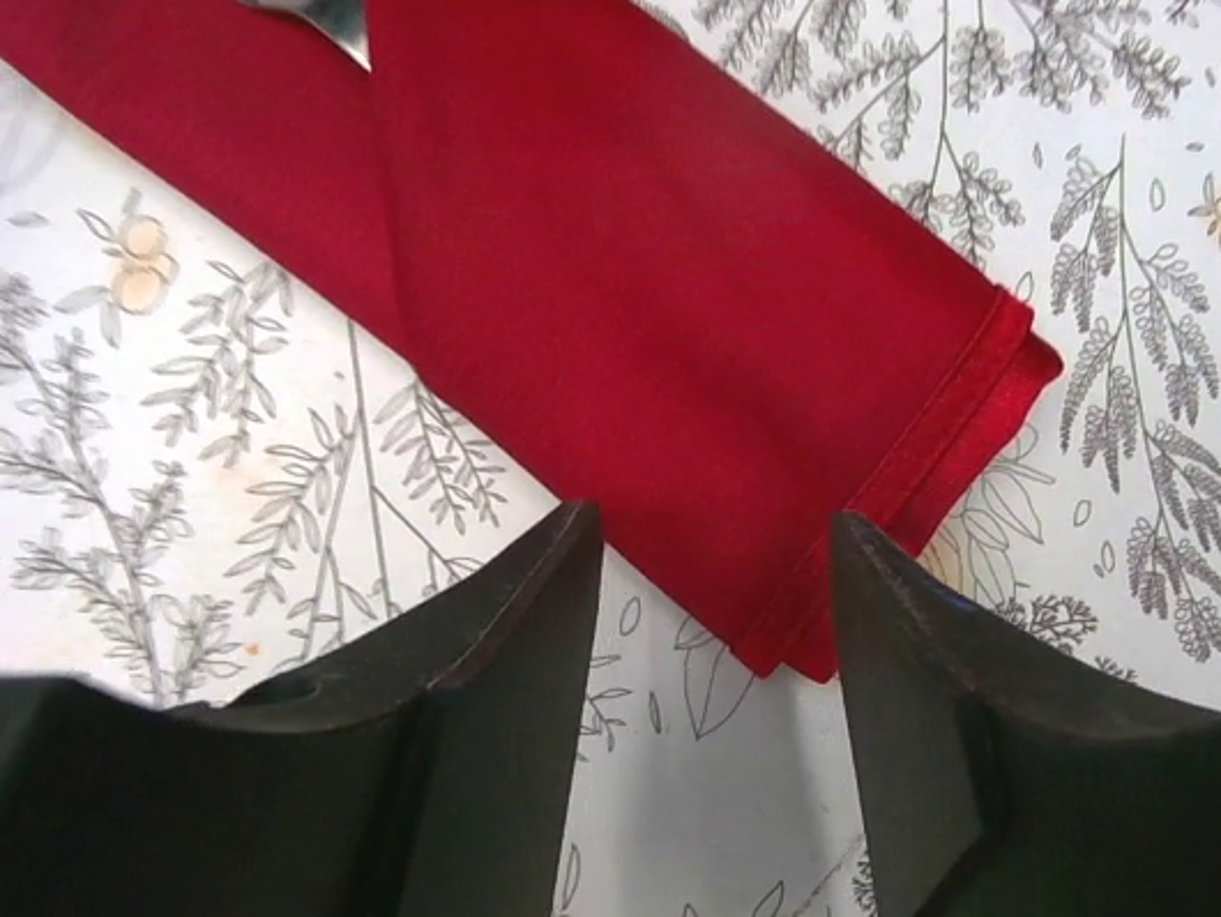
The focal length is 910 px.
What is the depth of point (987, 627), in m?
0.093
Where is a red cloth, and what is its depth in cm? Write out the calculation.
Position in the image: (636, 277)
Endpoints: (370, 327), (624, 3)
Apparent size = sqrt((624 - 370)^2 + (327 - 3)^2) = 412 px
True size: about 7.9 cm
Distance from the camera = focal length * true size / apparent size = 910 * 7.9 / 412 = 17.4 cm
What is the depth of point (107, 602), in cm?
16.8
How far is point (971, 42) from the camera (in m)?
0.193
